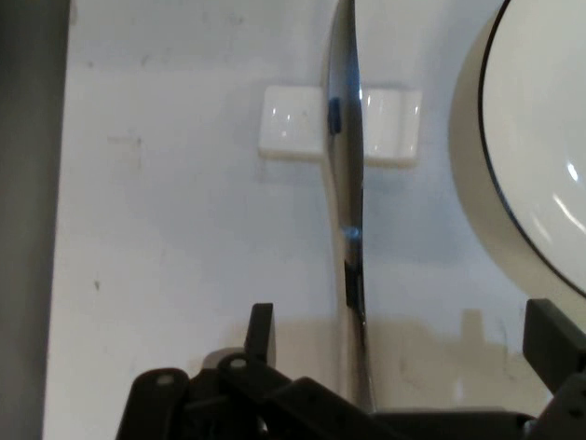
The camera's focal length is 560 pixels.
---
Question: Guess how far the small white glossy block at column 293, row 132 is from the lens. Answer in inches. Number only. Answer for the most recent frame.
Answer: 10.4

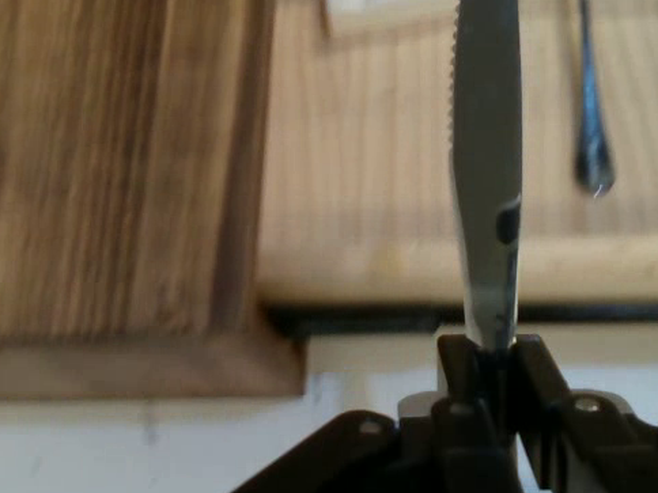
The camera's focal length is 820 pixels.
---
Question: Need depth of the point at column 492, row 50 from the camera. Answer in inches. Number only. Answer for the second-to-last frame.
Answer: 9.2

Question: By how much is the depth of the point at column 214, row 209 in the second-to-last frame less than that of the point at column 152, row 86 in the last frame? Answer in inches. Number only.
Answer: 3.9

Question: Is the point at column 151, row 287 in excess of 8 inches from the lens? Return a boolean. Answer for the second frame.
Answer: true

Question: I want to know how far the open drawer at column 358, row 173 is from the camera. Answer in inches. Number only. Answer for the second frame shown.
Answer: 18.7

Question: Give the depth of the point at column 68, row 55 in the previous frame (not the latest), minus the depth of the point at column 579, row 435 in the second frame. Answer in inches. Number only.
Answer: 7.3

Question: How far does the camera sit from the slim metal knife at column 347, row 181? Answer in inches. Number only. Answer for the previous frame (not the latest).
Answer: 10.5

